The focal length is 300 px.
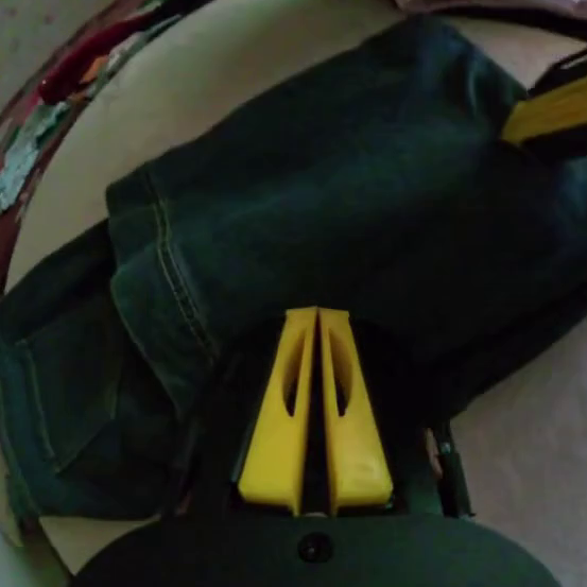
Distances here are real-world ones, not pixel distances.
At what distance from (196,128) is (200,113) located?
3.1 centimetres

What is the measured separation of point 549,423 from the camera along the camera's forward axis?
0.153 metres

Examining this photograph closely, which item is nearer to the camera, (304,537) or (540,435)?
(304,537)

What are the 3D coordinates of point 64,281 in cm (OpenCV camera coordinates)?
(-23.8, -1.6, 25.8)

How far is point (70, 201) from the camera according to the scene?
395mm

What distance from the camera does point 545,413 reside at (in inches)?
6.17

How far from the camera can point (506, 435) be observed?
0.533 ft

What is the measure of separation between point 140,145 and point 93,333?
0.269m

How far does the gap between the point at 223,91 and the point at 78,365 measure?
0.364 meters

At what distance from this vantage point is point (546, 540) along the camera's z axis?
0.123m

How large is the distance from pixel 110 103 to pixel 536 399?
2.446 ft

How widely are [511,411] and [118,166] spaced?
0.527 metres

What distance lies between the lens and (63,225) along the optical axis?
1.260 ft

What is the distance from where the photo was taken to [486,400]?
0.571ft

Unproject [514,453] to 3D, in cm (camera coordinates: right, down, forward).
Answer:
(15.8, 11.4, 15.7)

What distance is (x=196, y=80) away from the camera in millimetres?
370

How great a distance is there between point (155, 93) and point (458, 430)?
1.916 feet

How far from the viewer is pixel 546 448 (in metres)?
0.149

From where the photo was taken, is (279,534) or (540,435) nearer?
(279,534)

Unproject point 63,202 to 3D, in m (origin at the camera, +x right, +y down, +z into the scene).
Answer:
(-0.385, -0.158, 0.404)
